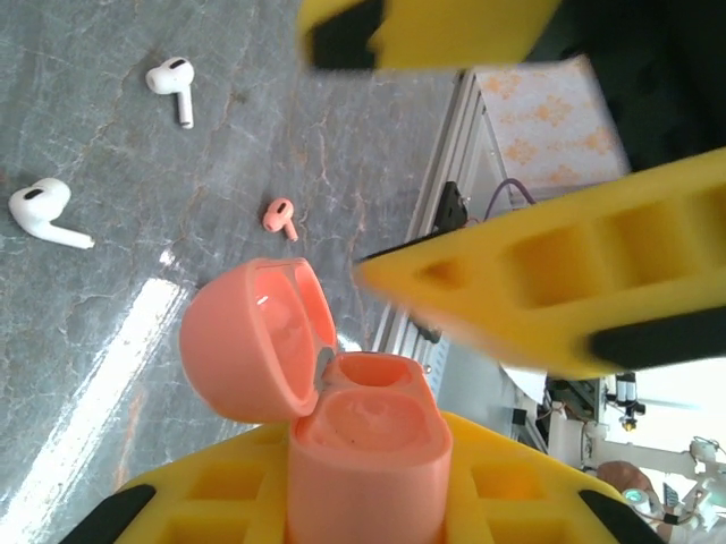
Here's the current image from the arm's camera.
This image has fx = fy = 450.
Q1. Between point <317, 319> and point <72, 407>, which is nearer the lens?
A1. Point <317, 319>.

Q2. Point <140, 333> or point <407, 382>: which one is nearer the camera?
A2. Point <407, 382>.

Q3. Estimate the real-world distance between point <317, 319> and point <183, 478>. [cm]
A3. 4.1 cm.

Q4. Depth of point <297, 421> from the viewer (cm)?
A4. 6.2 cm.

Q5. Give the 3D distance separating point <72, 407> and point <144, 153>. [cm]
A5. 12.0 cm.

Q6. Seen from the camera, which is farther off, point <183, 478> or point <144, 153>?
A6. Point <144, 153>.

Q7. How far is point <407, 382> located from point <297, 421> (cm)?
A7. 2.3 cm.

